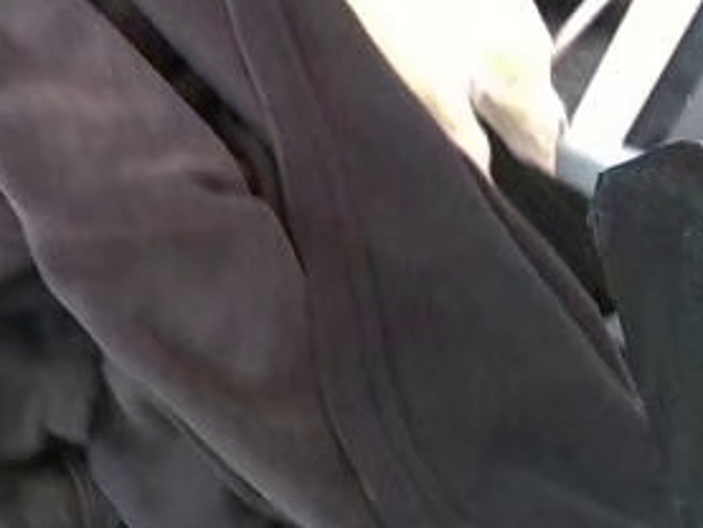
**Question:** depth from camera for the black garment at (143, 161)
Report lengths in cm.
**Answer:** ~20.2 cm

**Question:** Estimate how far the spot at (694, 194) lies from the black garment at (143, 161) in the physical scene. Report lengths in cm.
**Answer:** ~13.1 cm

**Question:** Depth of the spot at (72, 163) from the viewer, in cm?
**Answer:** ~19.5 cm

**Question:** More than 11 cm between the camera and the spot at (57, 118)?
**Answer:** yep

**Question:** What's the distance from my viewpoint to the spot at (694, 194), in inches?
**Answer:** ~3.6 in

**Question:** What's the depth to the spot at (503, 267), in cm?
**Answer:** ~23.5 cm

